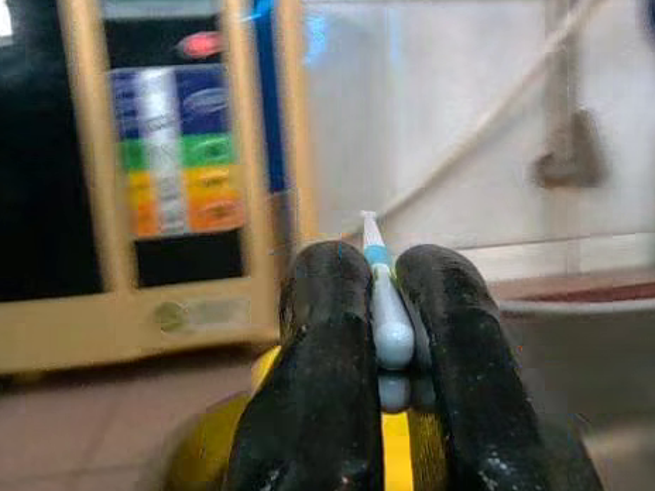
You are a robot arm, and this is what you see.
1. Depth of point (11, 114) from the viewer?
32.9 centimeters
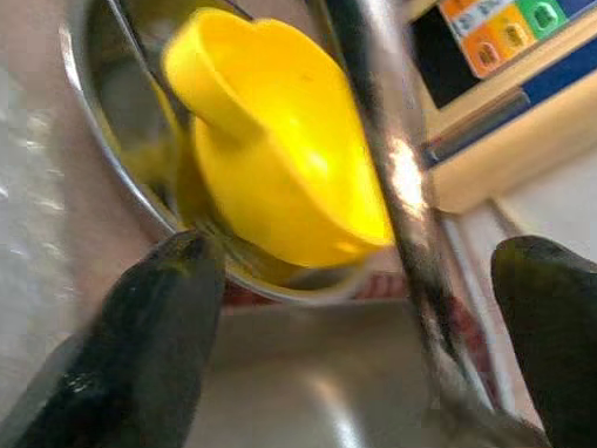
2. Depth of point (501, 153) from the viewer?
30.3 centimeters
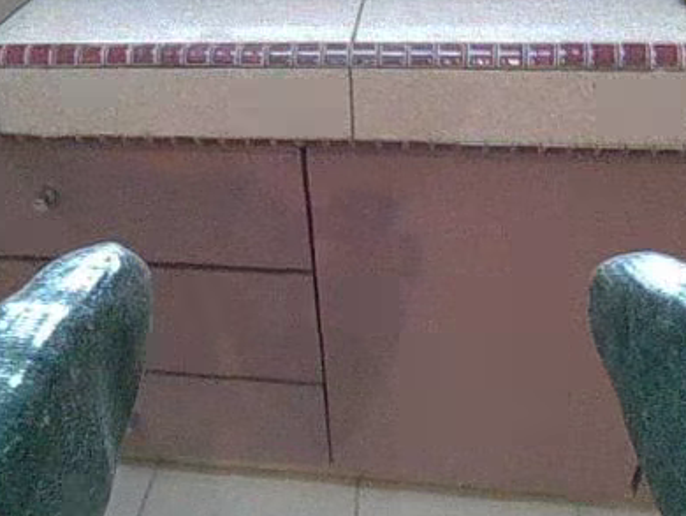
3. Depth of point (55, 129) from the viewer?
54.4 centimeters
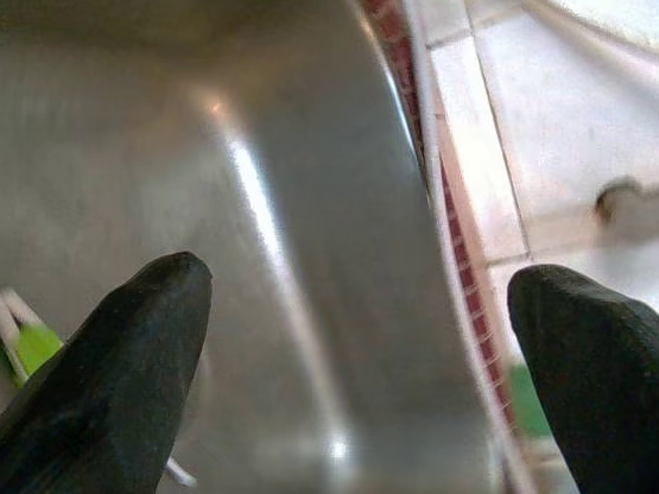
4. Depth of point (517, 147) from the viewer?
39.2 centimeters
